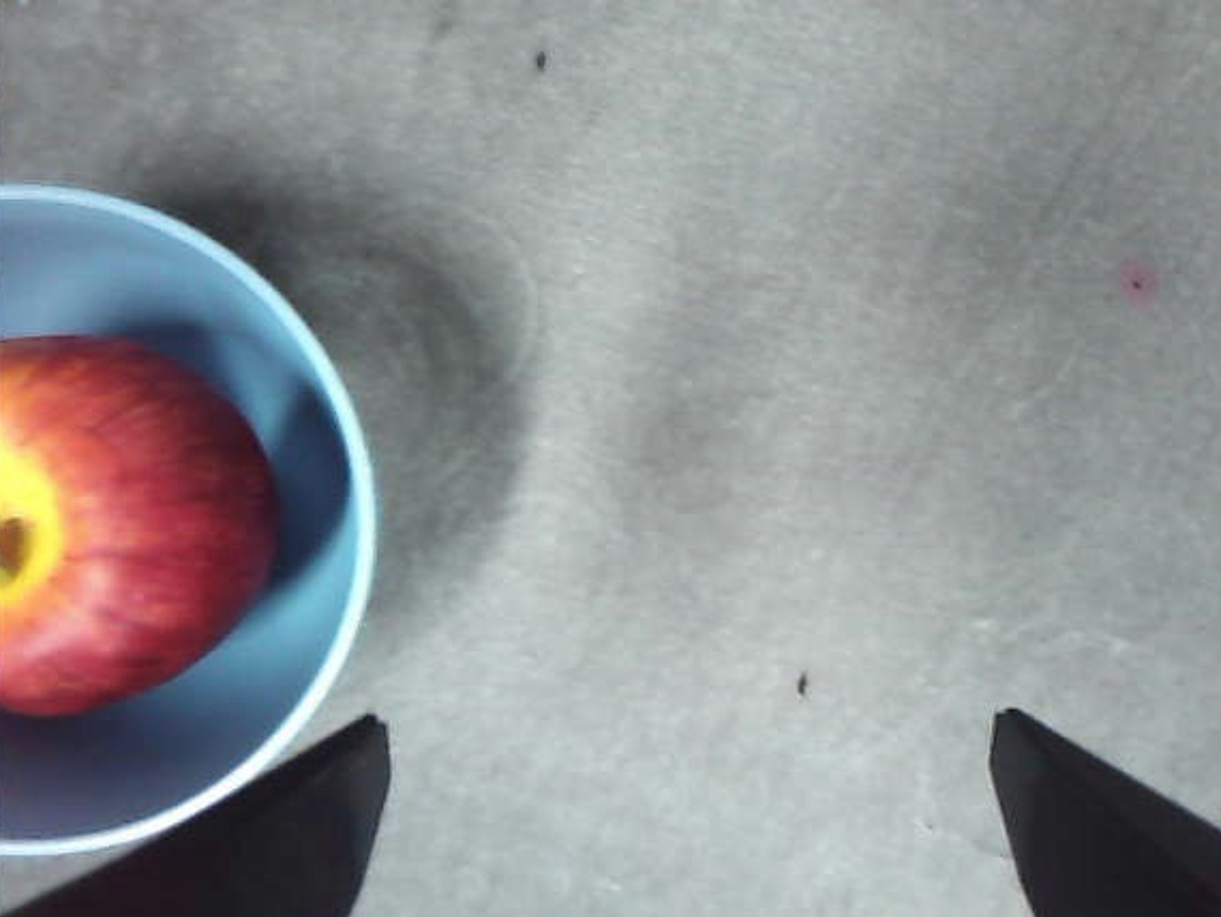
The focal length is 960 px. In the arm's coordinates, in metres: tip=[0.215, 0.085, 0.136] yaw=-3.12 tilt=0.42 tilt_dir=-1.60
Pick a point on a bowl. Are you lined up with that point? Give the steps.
Bowl: at (311, 622)
Going straight down, the gripper lands at: (680, 653)
Error right in the picture ≈ -0.082 m
Error up in the picture ≈ 0.009 m
Picture right, in the arm's axes = (cos(yaw), sin(yaw)) = (cos(-3.12), sin(-3.12)) = (-1.000, -0.022)
Picture up, in the arm's axes = (-sin(yaw), cos(yaw)) = (0.022, -1.000)
Move = error right × picture right + error up × picture up = -0.082 × (-1.000, -0.022) + 0.009 × (0.022, -1.000) = (0.082, -0.007) m
Target = tip + move = (0.215, 0.085) + (0.082, -0.007) = (0.297, 0.078) m
Length of the move = √(0.082² + (-0.007)²) = 0.082 m
Lined up (within 0.02 m)? 0.082 ≥ 0.02, so no
